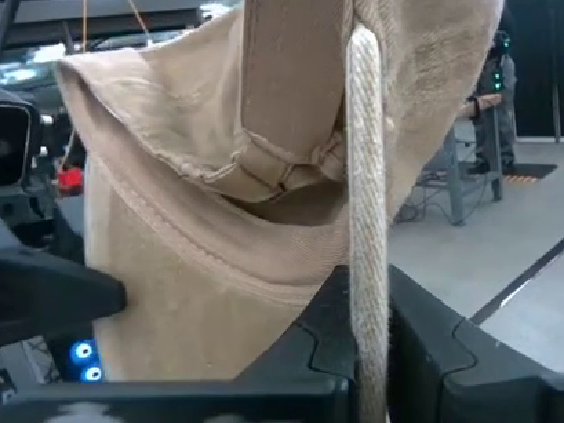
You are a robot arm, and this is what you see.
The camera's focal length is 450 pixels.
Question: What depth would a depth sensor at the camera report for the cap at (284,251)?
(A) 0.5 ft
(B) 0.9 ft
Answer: A

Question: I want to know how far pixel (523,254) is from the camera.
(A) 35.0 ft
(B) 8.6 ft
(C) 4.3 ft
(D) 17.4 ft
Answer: B

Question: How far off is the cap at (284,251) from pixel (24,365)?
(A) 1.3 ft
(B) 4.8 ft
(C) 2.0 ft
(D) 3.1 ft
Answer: B

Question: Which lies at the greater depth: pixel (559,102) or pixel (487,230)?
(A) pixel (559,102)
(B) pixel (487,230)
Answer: A

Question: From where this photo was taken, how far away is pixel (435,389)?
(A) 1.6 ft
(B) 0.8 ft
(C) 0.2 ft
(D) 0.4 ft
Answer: C

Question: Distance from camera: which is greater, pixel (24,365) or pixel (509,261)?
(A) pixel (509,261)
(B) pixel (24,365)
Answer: A

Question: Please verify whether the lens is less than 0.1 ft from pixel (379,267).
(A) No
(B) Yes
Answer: A

